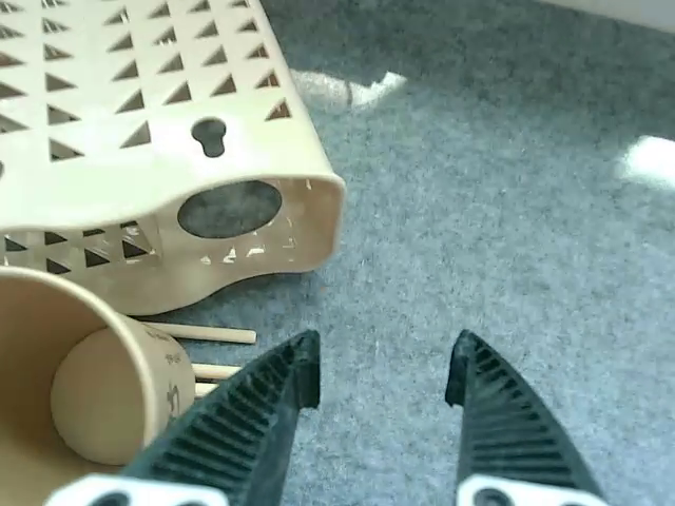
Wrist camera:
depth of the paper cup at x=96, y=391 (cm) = 18.7
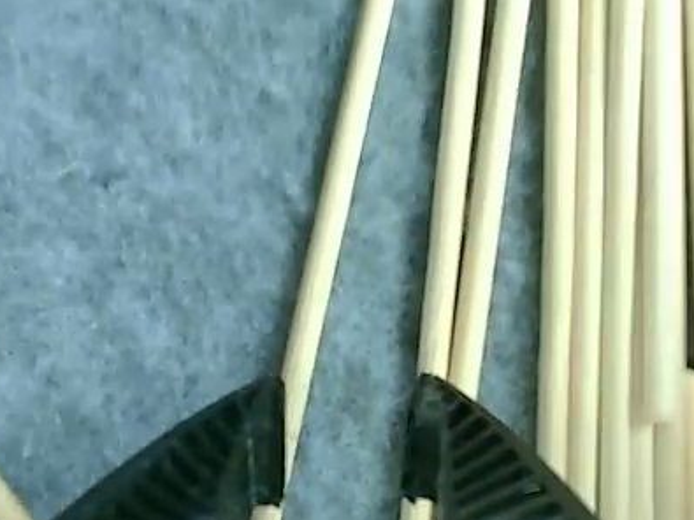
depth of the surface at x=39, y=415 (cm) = 14.1
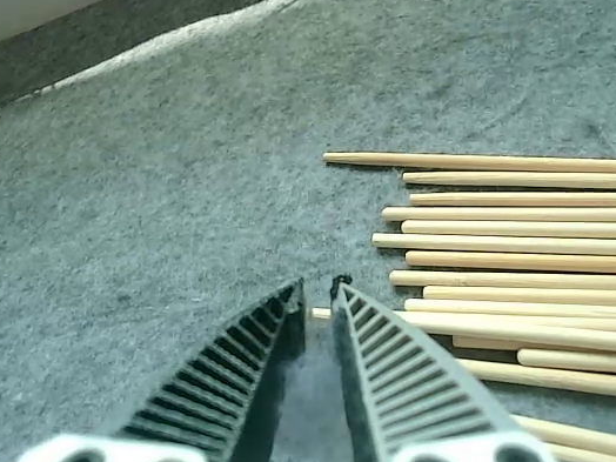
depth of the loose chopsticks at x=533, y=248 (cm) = 18.7
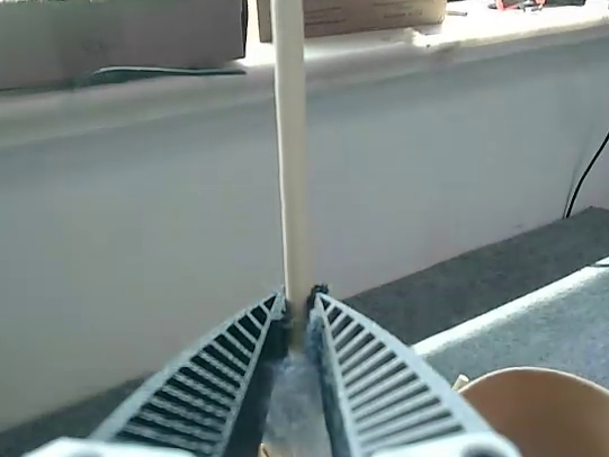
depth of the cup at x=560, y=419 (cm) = 20.4
